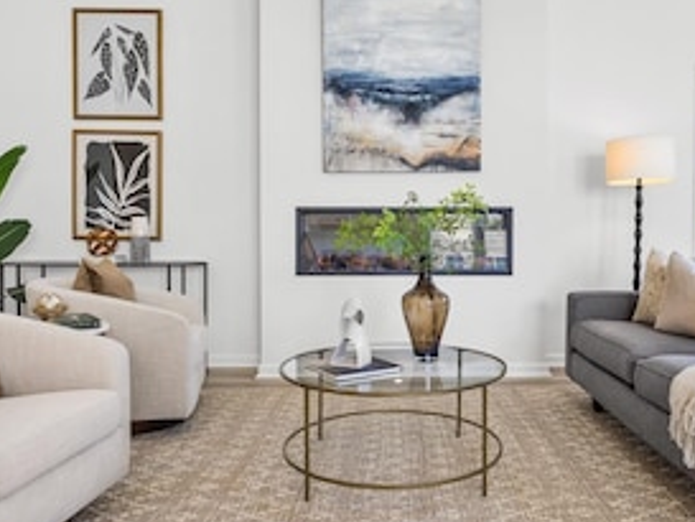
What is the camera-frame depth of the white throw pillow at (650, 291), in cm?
352.5
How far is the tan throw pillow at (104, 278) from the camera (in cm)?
338.7
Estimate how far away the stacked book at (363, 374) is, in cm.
250.2
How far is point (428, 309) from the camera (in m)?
2.743
